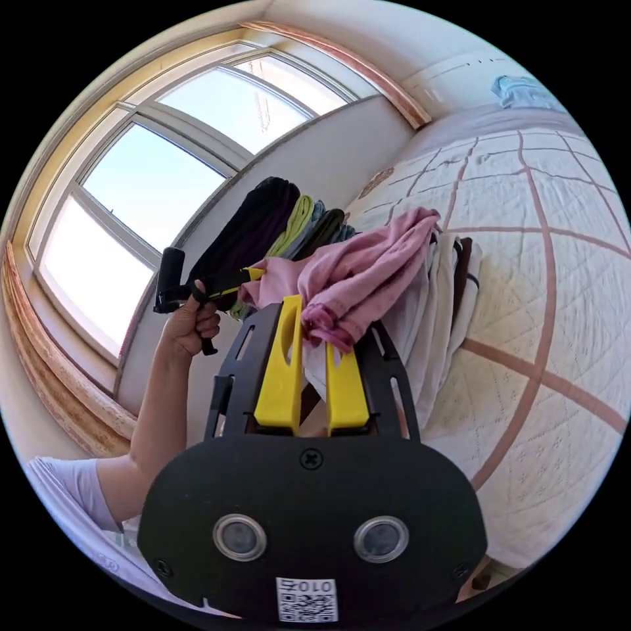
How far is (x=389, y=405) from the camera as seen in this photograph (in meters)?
0.06

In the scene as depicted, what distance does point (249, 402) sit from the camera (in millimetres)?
64

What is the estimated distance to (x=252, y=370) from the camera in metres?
0.07

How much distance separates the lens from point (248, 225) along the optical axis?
370 millimetres

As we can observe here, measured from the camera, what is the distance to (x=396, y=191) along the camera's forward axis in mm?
523

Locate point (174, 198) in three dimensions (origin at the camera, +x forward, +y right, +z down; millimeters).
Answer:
(719, -806, -696)

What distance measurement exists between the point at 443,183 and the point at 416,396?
540 mm

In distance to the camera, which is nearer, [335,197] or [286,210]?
[286,210]

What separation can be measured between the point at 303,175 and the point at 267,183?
2.012 feet

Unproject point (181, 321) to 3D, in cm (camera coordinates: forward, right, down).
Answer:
(22.4, -19.4, -0.1)

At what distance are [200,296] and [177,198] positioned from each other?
1039mm

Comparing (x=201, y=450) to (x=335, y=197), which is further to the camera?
(x=335, y=197)

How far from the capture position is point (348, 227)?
484 millimetres

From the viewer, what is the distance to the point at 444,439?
0.437 ft

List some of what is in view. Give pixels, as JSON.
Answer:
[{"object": "quilted bed", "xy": [559, 328]}, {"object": "pink short sleeve", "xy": [371, 266]}]

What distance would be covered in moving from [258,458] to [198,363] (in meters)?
0.96

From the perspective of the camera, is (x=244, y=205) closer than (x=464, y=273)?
No

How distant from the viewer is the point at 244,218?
0.36m
